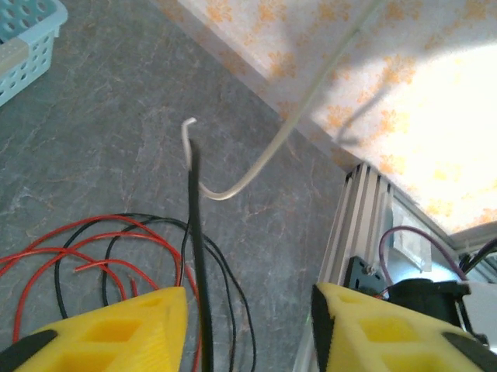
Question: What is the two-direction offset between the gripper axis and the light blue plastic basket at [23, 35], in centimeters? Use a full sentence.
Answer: Move the gripper 18.7 centimeters to the left and 7.6 centimeters up.

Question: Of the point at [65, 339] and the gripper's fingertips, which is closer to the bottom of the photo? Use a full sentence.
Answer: The point at [65, 339] is closer to the bottom edge than the gripper's fingertips.

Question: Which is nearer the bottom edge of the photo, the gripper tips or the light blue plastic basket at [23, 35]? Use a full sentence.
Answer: The gripper tips are closer to the bottom edge than the light blue plastic basket at [23, 35].

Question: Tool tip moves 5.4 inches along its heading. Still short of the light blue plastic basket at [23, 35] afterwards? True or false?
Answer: True.

